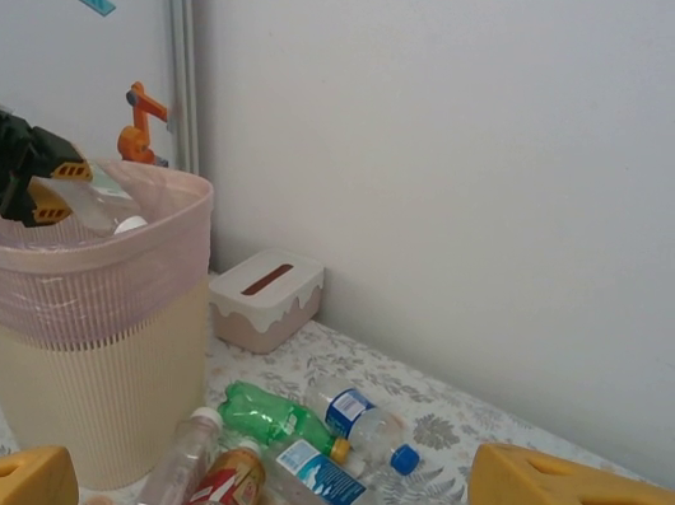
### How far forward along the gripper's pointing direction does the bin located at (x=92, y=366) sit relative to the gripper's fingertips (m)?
approx. 0.312 meters

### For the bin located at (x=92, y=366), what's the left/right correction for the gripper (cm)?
16.4 centimeters to the left

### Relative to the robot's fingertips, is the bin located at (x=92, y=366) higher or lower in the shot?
higher

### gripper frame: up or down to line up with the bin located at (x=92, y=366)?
down

